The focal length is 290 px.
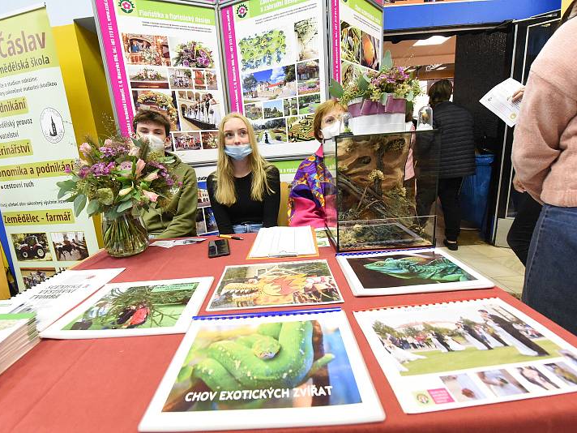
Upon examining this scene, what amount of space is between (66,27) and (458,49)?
4.12m

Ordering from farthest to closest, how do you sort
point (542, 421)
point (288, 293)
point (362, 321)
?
1. point (288, 293)
2. point (362, 321)
3. point (542, 421)

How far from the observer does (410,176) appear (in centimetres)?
112

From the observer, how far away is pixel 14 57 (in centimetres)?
214

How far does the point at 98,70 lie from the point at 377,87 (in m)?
2.64

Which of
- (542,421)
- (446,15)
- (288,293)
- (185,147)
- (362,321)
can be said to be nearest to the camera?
(542,421)

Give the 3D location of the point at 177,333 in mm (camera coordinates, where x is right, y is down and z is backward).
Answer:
(-248, 262, -651)

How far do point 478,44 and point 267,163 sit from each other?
3.06 m

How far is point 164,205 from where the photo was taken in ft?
4.37

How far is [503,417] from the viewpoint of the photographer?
42cm

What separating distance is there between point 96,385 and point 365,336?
51 cm

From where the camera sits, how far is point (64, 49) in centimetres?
235

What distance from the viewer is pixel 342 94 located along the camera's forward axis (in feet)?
3.57

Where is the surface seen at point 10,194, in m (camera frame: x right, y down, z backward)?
(-2.32, -0.19, -2.39)

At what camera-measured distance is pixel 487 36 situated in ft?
10.8

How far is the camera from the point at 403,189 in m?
1.12

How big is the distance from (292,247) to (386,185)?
1.41 ft

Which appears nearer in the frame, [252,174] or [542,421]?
[542,421]

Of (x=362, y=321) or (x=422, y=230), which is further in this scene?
(x=422, y=230)

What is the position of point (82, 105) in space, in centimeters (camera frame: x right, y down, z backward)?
(-174, -94, -243)

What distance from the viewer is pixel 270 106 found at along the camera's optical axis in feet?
7.90

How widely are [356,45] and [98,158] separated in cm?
207

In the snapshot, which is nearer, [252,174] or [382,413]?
[382,413]
